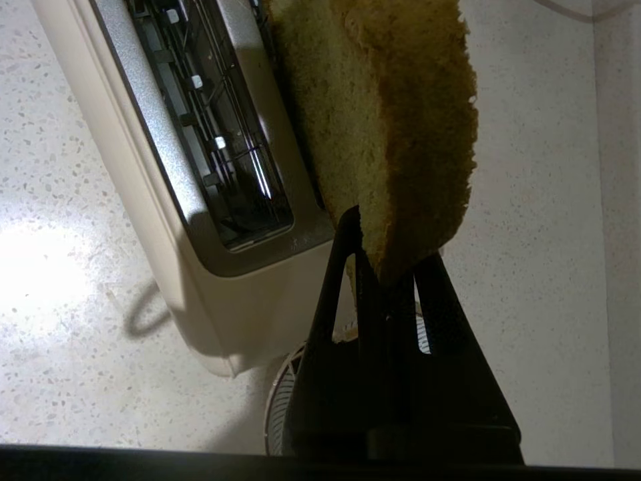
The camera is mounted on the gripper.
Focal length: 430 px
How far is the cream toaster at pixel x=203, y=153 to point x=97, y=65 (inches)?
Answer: 1.7
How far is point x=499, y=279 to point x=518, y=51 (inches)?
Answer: 8.8
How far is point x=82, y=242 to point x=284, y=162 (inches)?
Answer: 7.6
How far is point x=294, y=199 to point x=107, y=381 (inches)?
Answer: 8.9
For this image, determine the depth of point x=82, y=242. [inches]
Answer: 11.6
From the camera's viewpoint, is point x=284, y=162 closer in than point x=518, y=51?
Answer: yes
